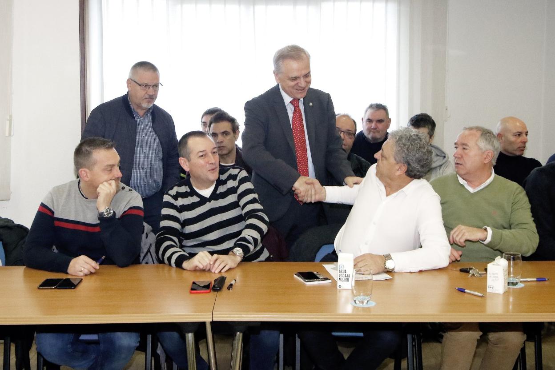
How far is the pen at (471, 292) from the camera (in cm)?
208.0
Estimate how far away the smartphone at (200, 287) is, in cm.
210.9
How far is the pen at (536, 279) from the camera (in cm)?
228.3
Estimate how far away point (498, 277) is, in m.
2.100
